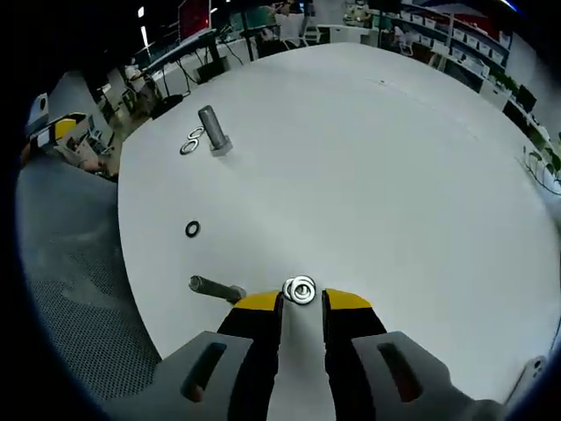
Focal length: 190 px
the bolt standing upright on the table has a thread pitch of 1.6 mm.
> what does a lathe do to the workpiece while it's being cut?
spins it
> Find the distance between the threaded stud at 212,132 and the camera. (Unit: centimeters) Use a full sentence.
The estimated depth of the threaded stud at 212,132 from the camera is 20 centimetres.
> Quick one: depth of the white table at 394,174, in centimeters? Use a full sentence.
The white table at 394,174 sits 18 centimetres from the camera.
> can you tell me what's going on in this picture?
a gripper with yellow-tipped fingers is over a white table with a few bolts and washers on it, with a cluttered room in the background.
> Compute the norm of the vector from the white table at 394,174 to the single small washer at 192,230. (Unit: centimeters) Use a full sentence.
In the real scene, the white table at 394,174 and the single small washer at 192,230 are separated by 23 centimetres, point to point.
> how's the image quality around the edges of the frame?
the corners are dark and the view is warped like a fisheye lens.
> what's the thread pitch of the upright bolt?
the upright bolt's thread pitch is 1.6 mm.
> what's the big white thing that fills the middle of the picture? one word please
table
